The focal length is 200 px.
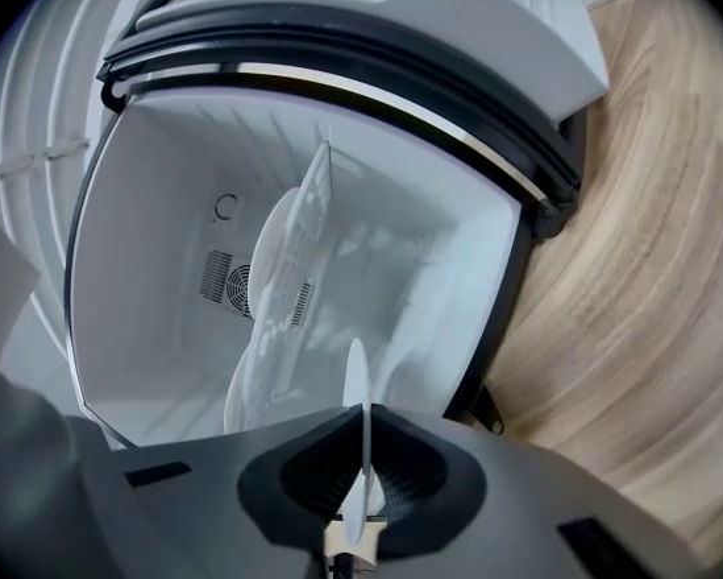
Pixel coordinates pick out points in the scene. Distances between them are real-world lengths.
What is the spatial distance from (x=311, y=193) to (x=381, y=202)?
0.102m

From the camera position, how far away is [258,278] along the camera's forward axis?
154 millimetres

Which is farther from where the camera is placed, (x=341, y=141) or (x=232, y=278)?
(x=232, y=278)

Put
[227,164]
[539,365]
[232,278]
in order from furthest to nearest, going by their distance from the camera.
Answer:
[232,278] → [227,164] → [539,365]

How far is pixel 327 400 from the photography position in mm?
351

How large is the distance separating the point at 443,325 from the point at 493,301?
0.204 ft

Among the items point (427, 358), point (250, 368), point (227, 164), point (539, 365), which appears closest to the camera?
point (539, 365)

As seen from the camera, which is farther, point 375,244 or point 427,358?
point 375,244

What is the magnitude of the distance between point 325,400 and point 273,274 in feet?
0.973

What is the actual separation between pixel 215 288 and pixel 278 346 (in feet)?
0.569

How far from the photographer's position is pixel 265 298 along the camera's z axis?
6.26 inches

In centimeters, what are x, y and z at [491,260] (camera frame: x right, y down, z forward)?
(11.6, -2.8, 15.9)

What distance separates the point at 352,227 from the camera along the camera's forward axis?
333mm

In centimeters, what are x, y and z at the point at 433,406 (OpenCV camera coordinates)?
(6.9, 11.2, 16.4)

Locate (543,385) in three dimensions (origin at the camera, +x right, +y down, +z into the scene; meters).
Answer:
(0.145, 0.074, 0.112)

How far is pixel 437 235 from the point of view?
268 mm

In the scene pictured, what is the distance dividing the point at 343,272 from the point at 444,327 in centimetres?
20.0

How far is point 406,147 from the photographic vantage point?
0.444 feet

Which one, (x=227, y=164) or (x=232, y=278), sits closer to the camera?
(x=227, y=164)

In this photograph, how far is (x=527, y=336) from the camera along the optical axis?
145 millimetres

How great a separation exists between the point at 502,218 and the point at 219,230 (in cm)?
40.8

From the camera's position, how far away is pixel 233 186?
11.71 inches

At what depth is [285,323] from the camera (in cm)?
26.5
